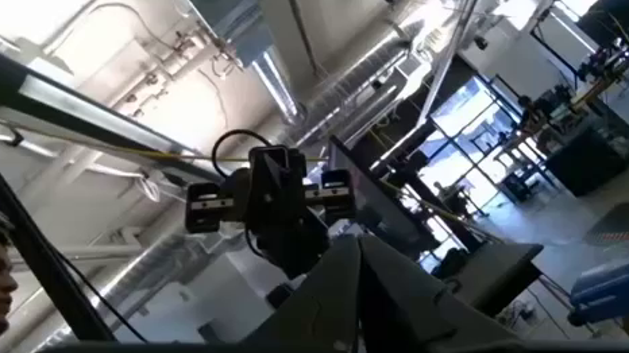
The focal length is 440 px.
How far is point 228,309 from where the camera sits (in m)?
4.624

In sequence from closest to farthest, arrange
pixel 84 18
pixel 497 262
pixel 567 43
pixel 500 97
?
pixel 497 262 < pixel 84 18 < pixel 567 43 < pixel 500 97

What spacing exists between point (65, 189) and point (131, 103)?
938 millimetres

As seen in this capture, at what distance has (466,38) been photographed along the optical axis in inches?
189.82

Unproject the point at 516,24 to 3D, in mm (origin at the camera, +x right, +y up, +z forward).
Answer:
(2156, 1620, 4612)

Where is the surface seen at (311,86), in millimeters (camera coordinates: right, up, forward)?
(-33, 936, 4567)

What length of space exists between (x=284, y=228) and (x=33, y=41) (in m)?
2.423

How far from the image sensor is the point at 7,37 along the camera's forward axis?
7.069 feet

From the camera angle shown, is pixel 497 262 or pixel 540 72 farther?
pixel 540 72

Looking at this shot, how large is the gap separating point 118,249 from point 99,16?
2.440 metres

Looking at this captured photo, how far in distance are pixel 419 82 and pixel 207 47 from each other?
106.02 inches

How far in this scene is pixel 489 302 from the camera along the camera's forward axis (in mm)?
1002

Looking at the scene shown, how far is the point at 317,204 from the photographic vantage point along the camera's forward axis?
48.0 cm

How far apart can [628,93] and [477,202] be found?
1712 mm

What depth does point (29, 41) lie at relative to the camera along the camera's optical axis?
2201mm

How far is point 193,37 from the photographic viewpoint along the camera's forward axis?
298.4 cm

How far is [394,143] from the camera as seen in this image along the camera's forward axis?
4.886 m

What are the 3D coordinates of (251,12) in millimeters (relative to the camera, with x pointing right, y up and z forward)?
(-366, 958, 2552)

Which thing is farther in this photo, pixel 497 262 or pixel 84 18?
pixel 84 18

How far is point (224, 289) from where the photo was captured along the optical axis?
4.682m

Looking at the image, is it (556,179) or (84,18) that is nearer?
(84,18)

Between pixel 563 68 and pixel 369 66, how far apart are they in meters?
1.965

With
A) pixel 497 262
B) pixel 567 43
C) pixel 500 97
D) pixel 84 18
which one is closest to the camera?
pixel 497 262
